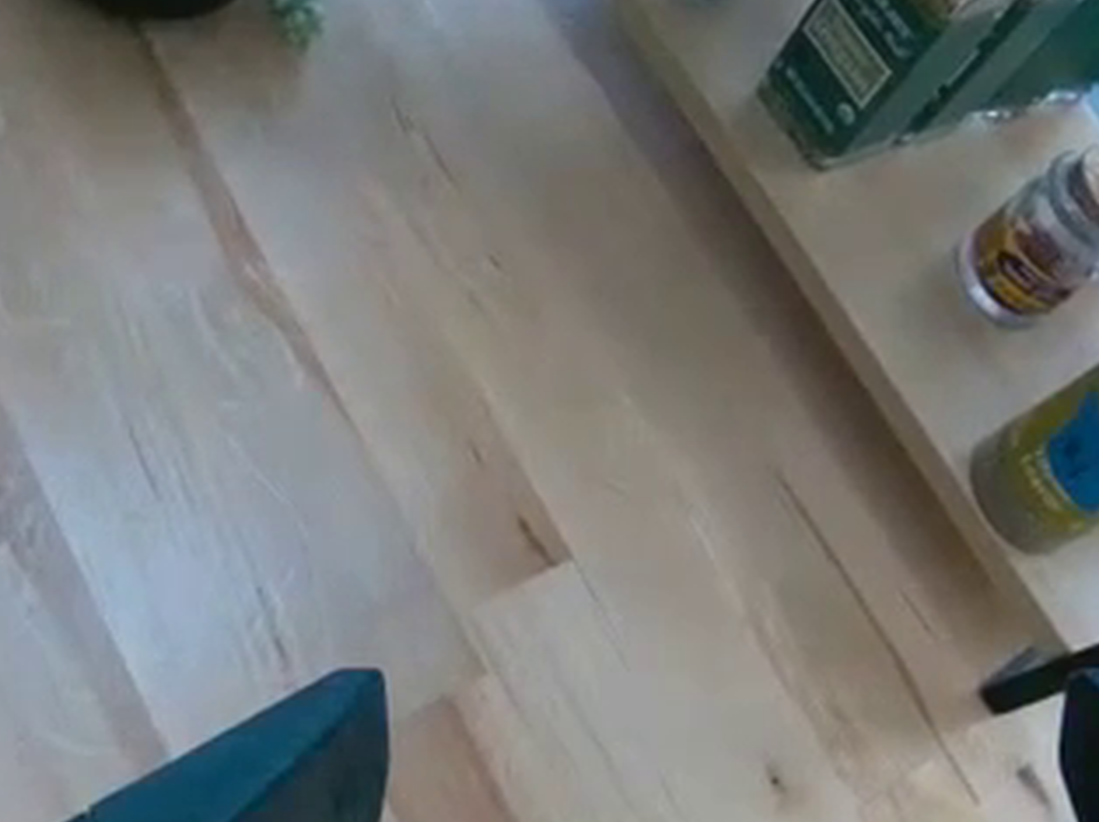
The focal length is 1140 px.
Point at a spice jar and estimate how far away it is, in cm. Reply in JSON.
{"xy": [1058, 232], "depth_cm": 37.9}
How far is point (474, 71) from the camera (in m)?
0.419
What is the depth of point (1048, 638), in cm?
36.5
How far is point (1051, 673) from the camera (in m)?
0.370
